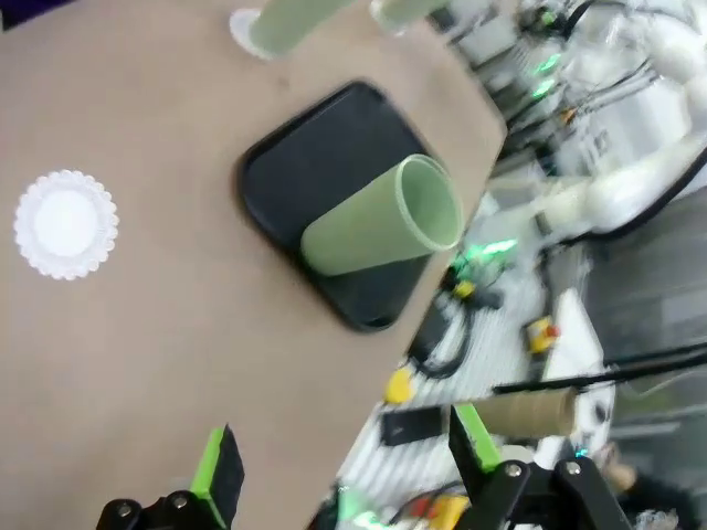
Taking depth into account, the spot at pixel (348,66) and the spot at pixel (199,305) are 17.3 inches apart.
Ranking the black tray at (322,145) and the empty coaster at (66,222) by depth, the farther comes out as the black tray.
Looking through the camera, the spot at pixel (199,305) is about 13.5 inches away.
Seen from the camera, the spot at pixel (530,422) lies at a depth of 23.0 inches.
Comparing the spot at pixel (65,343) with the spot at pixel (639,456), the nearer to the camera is the spot at pixel (65,343).
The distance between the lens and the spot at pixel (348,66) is 22.4 inches.
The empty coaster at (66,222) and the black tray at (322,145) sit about 12.4 inches from each other.
